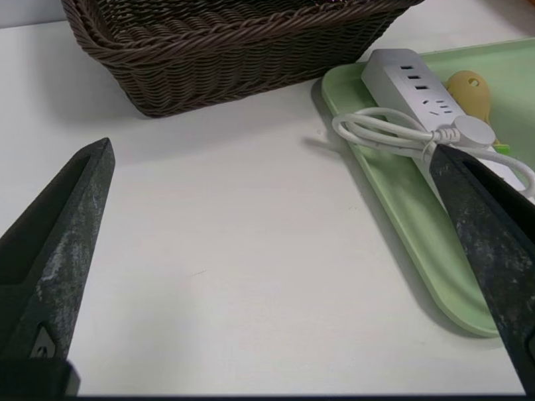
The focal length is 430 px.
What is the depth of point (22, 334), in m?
0.066
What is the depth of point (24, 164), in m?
0.350
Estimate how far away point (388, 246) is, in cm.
30.8
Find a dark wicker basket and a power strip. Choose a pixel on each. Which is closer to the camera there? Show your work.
Dark wicker basket: at (216, 12), depth ≈ 47.7 cm
Power strip: at (405, 87), depth ≈ 36.4 cm
Depths: 36.4 < 47.7
Closer to the camera: power strip
